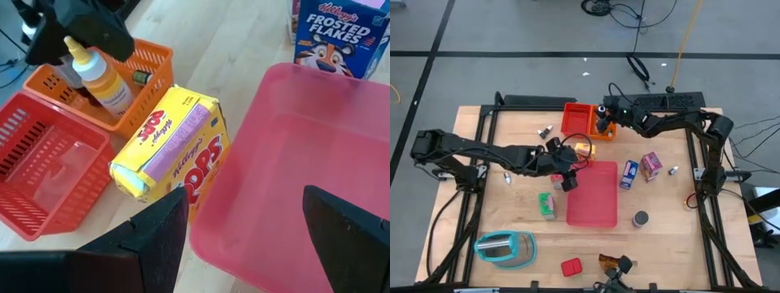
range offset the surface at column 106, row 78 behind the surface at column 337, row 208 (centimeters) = 17.5
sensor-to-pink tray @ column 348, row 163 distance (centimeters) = 24.6
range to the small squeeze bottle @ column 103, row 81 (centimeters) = 25.1
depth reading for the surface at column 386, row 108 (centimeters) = 22.0
